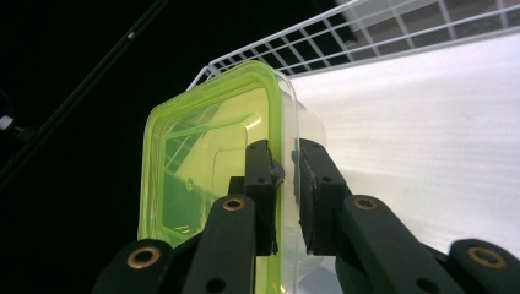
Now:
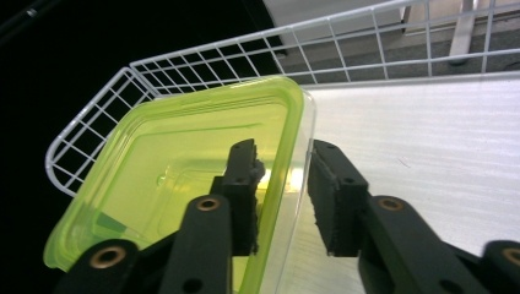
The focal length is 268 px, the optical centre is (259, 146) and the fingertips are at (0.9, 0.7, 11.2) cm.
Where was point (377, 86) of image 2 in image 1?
[443, 48]
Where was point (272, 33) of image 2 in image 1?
[332, 13]
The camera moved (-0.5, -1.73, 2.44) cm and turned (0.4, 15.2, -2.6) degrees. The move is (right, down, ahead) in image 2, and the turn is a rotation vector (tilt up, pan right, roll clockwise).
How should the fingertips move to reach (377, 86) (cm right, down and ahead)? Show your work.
Same point in image 1: (443, 48)
Lens distortion: small
Without the rotation = (443, 48) rotated by (-0.4, -15.2, 2.6) degrees = (356, 68)
Disparity in x = 356 - 377 = -21 px
Pixels from centre = 356 - 259 = 97 px
Depth = (focal length * move right - pixels from centre * move ahead) / disparity = (268 * (-0.5) - 97 * 2.44) / (-21) = (-134 - 236.68) / (-21) = -370.68 / (-21) = 17.7 cm
Right of the camera = (x - centre x) * depth / focal length = (377 - 259) * 17.7 / 268 = 7.8 cm
Down from the camera = (y - centre y) * depth / focal length = (86 - 146) * 17.7 / 268 = -4.0 cm
From the fingertips = (right, down, depth) - fingertips = (7.8, -4.0, 17.7) - (0.9, 0.7, 11.2) = (6.9, -4.7, 6.5) cm
Between the fingers? no
